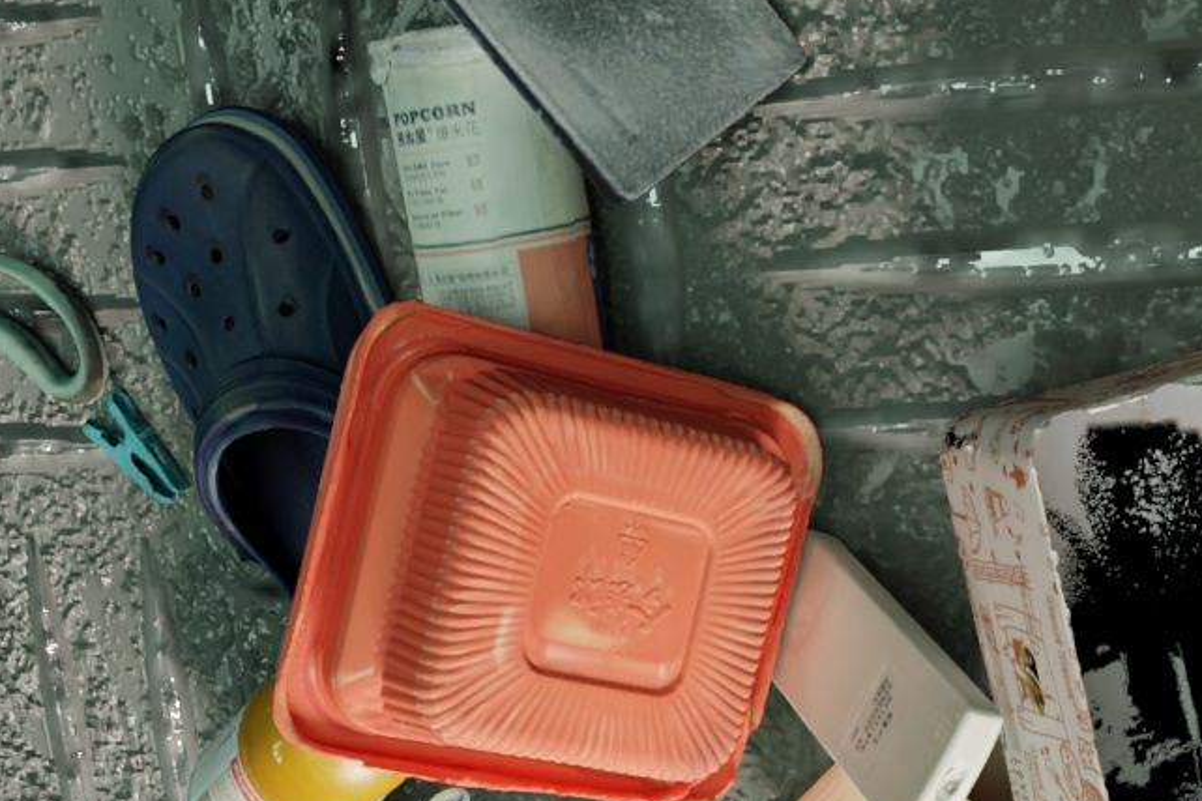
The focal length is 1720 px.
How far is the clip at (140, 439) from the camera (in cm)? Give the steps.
Endpoints: (102, 405), (187, 484)
Physical size ≈ 5.2 cm
Apparent size = √((187 − 102)² + (484 − 405)²) = 116 px
Distance from the camera = focal length × physical size / apparent size = 1720 × 5.2 / 116 = 77.1 cm
